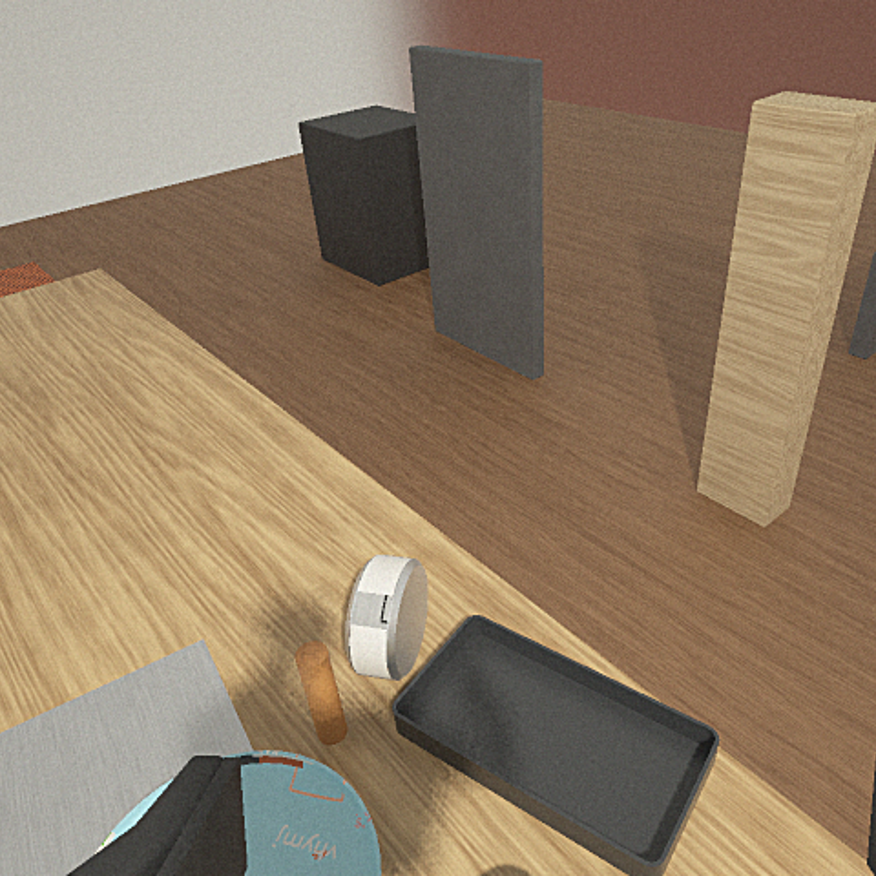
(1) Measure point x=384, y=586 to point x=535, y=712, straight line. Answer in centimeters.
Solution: 13.5
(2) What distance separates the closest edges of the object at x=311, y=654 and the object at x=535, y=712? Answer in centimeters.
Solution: 3.3
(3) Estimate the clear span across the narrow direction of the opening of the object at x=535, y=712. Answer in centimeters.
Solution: 9.6
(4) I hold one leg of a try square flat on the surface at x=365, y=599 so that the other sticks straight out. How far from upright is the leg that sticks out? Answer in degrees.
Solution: 28
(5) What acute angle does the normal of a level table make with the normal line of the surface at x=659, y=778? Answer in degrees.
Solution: 0
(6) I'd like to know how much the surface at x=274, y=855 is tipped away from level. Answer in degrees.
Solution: 0
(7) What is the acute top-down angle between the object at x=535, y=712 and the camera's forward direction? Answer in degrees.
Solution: 50
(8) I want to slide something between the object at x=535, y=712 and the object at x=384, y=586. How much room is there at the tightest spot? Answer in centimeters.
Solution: 0.8
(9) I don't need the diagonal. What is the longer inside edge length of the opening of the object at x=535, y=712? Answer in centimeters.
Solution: 18.7
